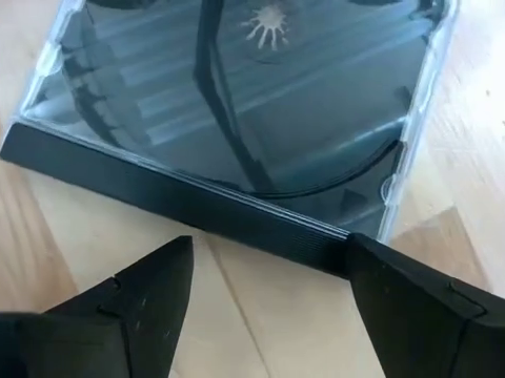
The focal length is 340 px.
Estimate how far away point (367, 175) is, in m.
0.118
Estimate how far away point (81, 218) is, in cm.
10.8
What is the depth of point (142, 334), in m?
0.067
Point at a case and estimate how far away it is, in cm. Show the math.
Position in the image: (225, 110)
Opposite edges: (53, 29), (417, 144)
Apparent span = sqrt((417 - 53)^2 + (144 - 29)^2) = 382 px
Physical span ≈ 13.1 cm
Depth = focal length * physical span / apparent span = 340 * 13.1 / 382 = 11.7 cm
